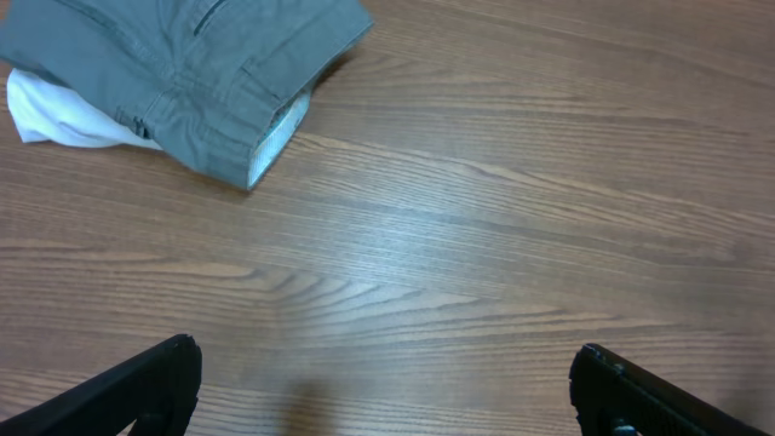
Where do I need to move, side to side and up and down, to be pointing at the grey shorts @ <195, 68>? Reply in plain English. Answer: 17.5 centimeters left and 3.9 centimeters up, roughly.
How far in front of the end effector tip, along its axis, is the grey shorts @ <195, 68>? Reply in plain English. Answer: 30.7 centimeters.
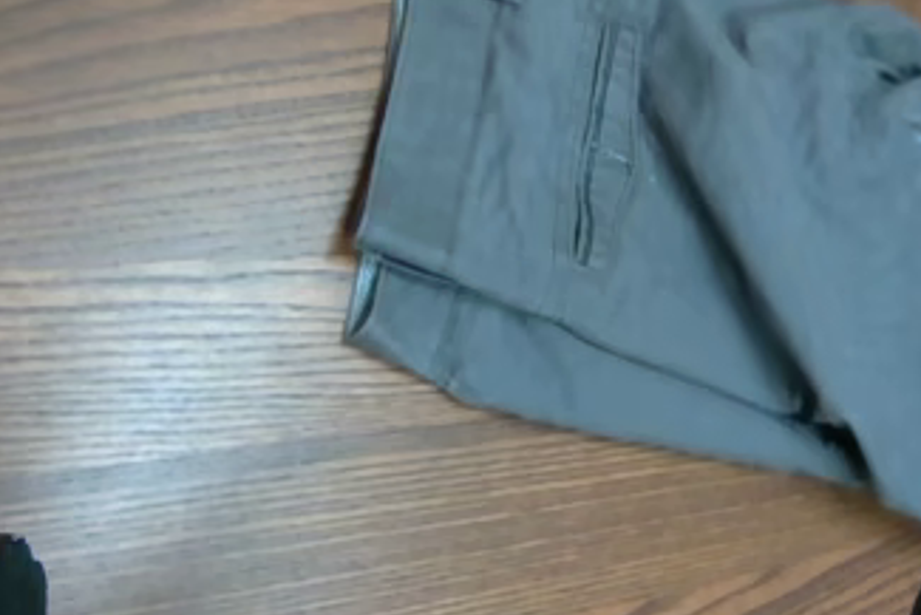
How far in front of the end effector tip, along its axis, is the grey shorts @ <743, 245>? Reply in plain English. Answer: 34.9 centimeters.
